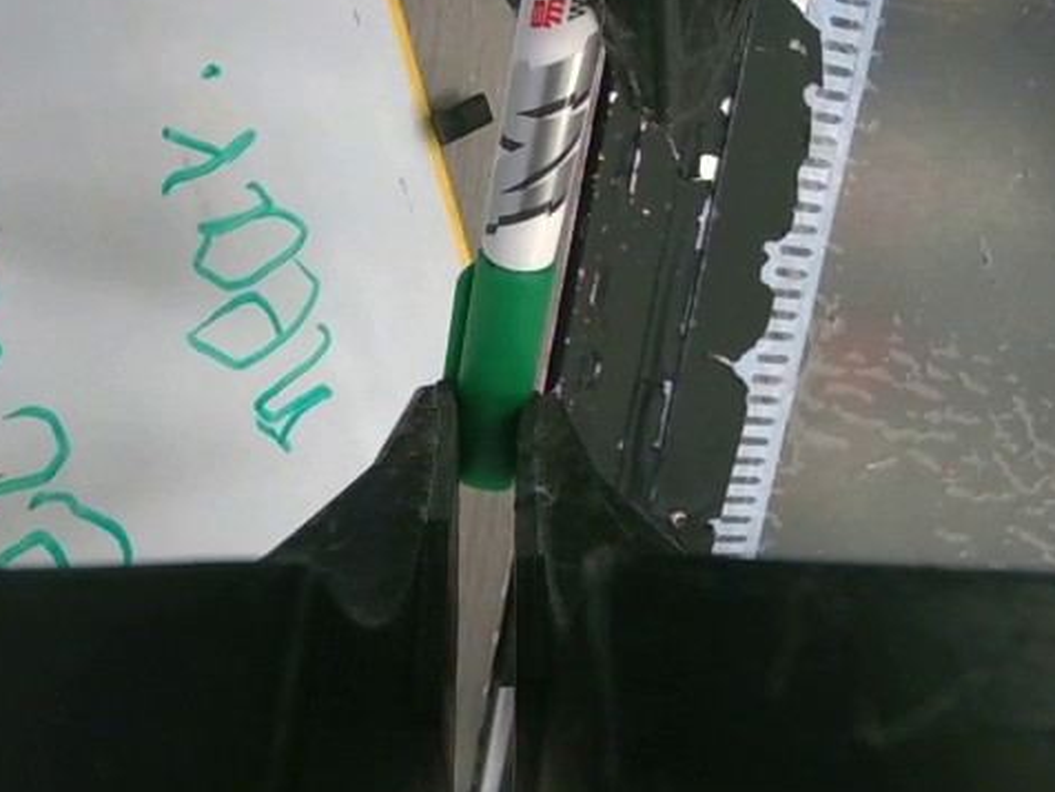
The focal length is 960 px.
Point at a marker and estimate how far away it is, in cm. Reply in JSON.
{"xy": [508, 282], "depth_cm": 12.7}
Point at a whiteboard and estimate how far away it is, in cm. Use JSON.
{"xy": [12, 229], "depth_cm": 23.3}
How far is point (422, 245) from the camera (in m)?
0.38
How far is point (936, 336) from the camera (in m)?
0.50
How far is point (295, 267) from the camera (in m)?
0.32
